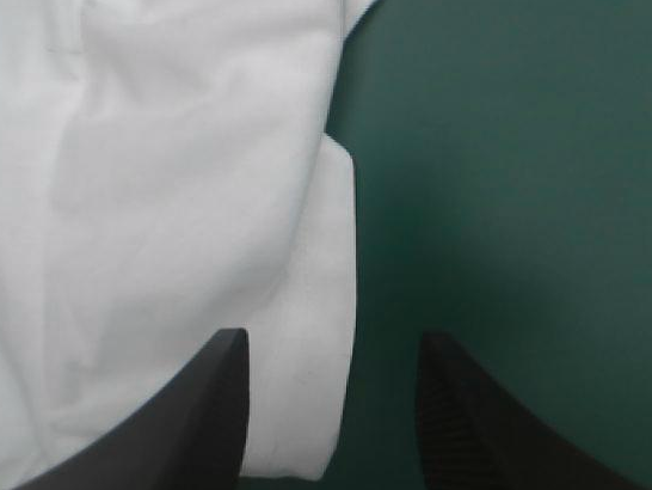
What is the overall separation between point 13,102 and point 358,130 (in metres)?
0.108

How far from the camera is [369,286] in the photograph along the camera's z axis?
0.178 meters

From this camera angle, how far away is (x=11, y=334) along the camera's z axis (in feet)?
0.619

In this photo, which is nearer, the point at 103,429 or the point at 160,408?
the point at 160,408

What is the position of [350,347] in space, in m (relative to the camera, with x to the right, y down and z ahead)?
(0.007, 0.031, 0.179)

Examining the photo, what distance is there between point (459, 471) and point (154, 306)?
0.114 meters

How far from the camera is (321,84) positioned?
17.1cm

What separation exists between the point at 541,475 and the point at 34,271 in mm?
164

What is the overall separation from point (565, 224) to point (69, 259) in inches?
5.82

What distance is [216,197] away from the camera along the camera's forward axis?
0.177 meters

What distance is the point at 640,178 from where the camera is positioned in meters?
0.166

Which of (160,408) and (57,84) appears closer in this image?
(160,408)

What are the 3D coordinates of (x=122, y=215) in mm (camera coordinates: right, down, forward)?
(-62, -9, 181)

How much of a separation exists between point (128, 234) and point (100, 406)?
0.054 m

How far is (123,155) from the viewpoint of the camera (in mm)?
180

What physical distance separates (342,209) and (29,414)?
0.386 feet

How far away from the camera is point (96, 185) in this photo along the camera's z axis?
0.182m

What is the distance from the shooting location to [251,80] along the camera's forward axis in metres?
0.174

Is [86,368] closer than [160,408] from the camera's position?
No

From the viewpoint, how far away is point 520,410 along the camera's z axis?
9.0cm

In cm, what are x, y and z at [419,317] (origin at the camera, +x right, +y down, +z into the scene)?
(2.8, 2.1, 17.6)
